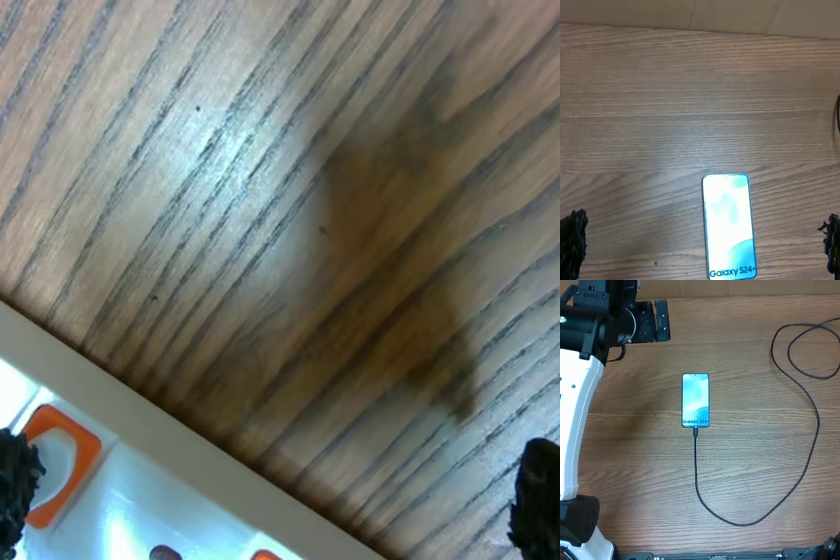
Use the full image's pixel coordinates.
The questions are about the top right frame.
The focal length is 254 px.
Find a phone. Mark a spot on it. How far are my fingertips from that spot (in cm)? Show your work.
Where the fingertips would meet: pixel (705, 229), depth ≈ 9.5 cm
Phone: pixel (708, 227), depth ≈ 38.1 cm
Ahead = object depth - fingertip depth = 38.1 - 9.5 = 28.6 cm
Right of the fingertips ≈ 0.2 cm
Down from the fingertips ≈ 9.7 cm
Distance = √(ahead² + right² + down²) = √(28.6² + 0.2² + 9.7²) = 30.2 cm
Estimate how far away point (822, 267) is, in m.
0.411
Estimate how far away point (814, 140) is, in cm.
45.9
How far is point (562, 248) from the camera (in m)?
0.082
